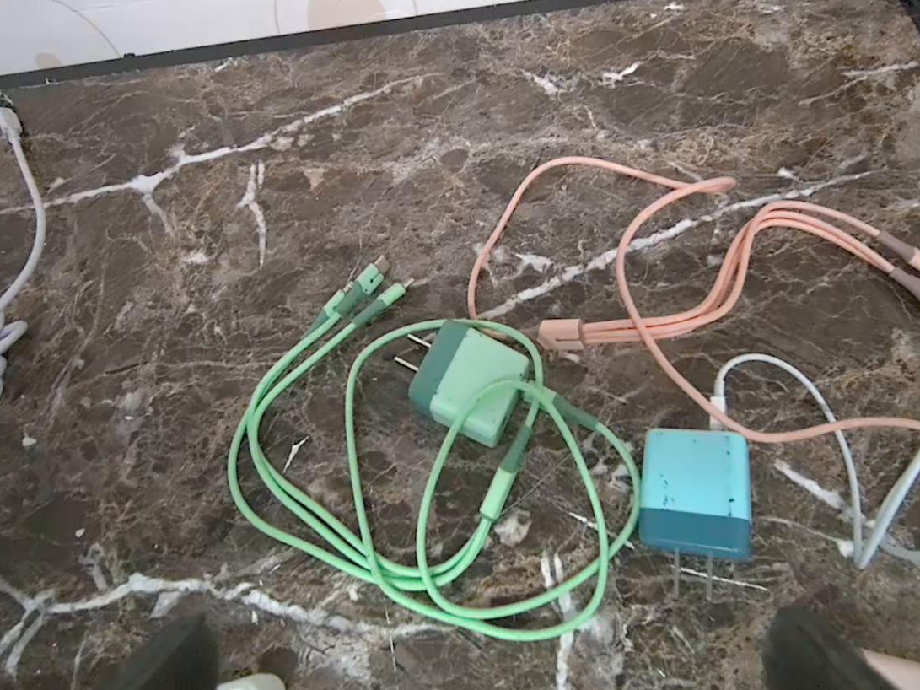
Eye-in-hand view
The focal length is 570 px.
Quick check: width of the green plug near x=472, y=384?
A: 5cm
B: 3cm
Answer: A
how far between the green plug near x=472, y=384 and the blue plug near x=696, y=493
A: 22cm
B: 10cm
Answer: B
